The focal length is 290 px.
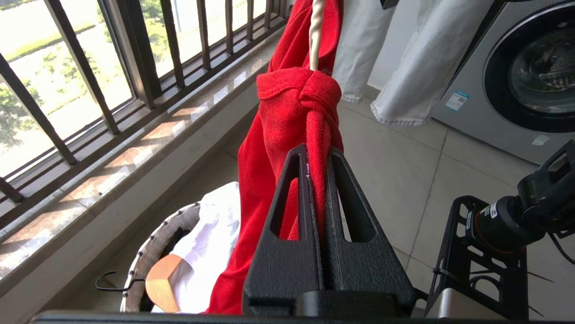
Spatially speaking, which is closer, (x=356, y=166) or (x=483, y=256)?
(x=483, y=256)

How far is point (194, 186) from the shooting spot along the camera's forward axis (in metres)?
1.130

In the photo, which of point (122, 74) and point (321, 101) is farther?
point (122, 74)

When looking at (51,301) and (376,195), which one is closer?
(51,301)

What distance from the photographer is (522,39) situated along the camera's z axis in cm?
106.8

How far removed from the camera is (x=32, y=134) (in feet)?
2.163

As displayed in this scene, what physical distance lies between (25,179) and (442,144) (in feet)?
5.156

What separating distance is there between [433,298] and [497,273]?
14.4 centimetres

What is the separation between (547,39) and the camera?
1123 mm

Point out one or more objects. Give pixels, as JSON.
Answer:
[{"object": "garment", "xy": [288, 117]}]

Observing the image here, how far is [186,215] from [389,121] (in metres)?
0.590

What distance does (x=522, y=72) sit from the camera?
121.4 cm

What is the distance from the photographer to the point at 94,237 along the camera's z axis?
805mm

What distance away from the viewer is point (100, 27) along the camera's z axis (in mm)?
701

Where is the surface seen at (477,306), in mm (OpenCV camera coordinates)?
(314, 233, 476)

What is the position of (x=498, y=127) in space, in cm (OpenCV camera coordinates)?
(96.7, -17.3, 132.5)

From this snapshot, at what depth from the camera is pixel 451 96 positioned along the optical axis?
1.334 meters

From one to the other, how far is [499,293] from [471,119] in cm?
106.9
